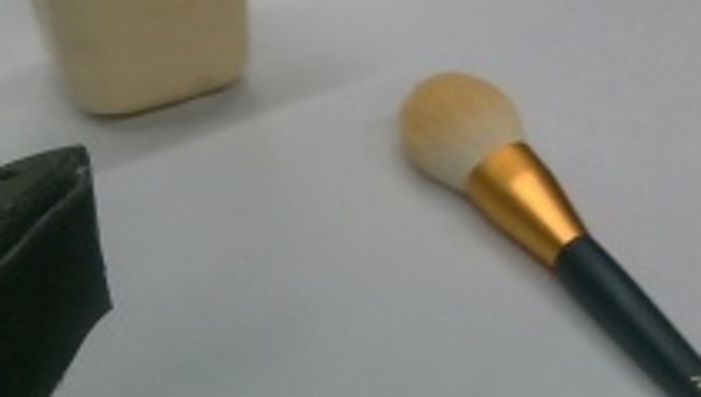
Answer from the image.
does the surface at (378,8) sit closer to the lens than the surface at (458,175) does
(A) Yes
(B) No
(B)
Between the surface at (458,175) and the surface at (141,91), what's the distance?
(A) 13.9 cm
(B) 6.9 cm
(A)
What depth would a depth sensor at the camera report for the surface at (141,91)?
(A) 21.2 cm
(B) 10.2 cm
(C) 14.7 cm
(D) 30.7 cm
(D)
